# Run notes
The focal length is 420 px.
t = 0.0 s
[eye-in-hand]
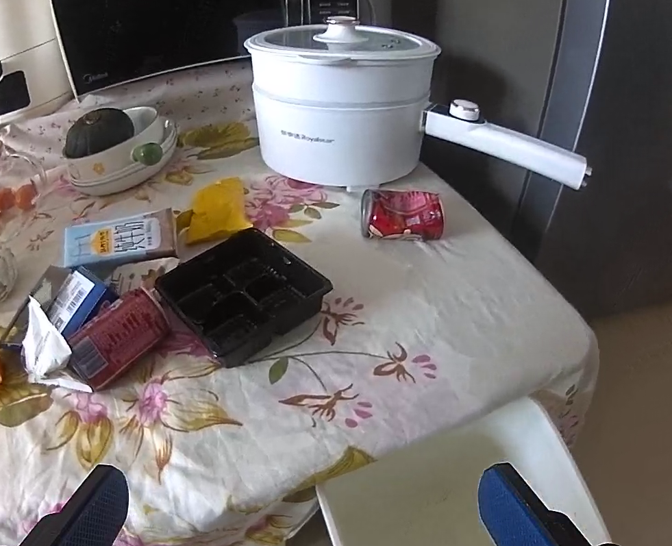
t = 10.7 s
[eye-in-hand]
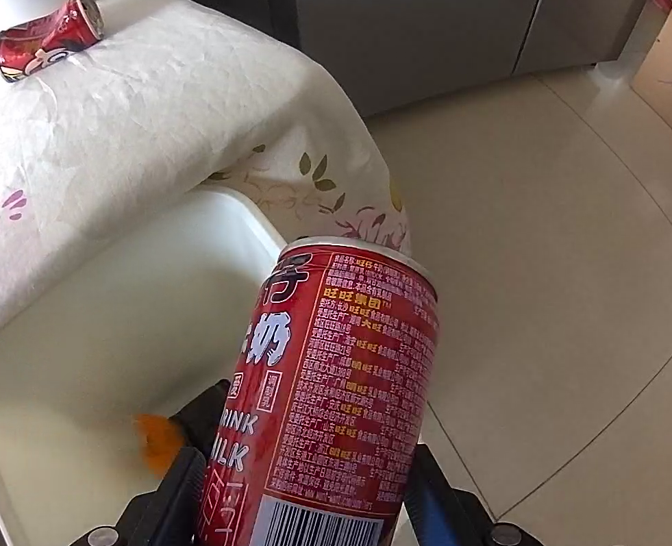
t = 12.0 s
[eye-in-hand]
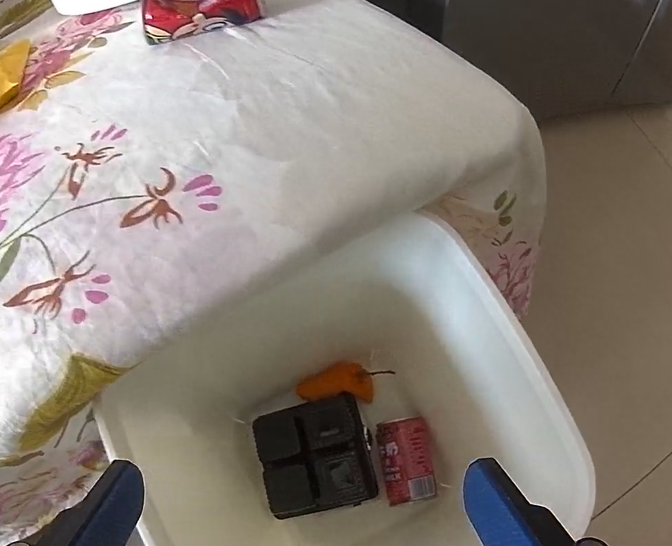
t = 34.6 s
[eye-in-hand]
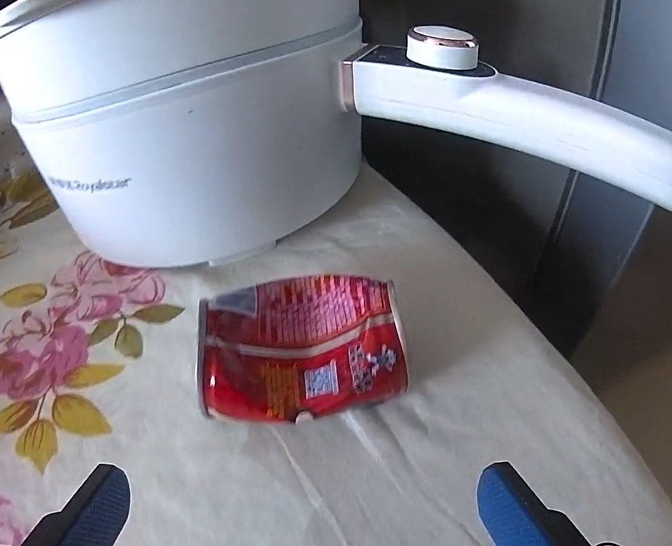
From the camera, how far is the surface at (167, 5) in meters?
0.129

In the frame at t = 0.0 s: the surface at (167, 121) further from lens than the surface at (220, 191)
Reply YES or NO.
YES

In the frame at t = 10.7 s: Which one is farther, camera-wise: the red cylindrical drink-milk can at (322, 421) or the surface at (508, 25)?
surface at (508, 25)

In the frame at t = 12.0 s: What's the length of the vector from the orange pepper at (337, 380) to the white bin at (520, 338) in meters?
0.253

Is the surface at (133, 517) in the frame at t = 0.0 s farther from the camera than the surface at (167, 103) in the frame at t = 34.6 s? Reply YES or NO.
YES

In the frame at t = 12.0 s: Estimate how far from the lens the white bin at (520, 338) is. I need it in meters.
0.206

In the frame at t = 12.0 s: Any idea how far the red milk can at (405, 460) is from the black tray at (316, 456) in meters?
0.088

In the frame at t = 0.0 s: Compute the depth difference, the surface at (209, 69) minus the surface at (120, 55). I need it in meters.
0.095

